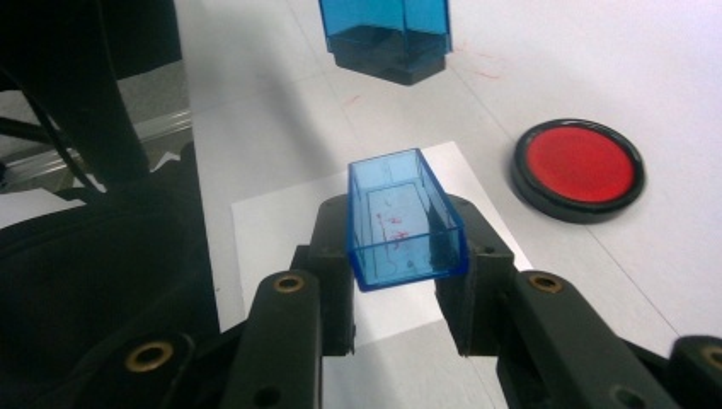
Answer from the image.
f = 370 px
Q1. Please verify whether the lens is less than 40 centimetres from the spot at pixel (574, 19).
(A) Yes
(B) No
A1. (A)

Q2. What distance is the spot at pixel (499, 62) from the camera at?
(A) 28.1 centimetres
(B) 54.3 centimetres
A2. (A)

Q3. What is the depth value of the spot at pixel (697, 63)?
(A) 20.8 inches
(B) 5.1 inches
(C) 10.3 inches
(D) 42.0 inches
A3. (C)

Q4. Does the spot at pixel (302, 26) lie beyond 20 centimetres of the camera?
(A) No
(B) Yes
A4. (B)

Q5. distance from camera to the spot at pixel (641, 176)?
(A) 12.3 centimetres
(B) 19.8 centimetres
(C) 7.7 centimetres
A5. (B)

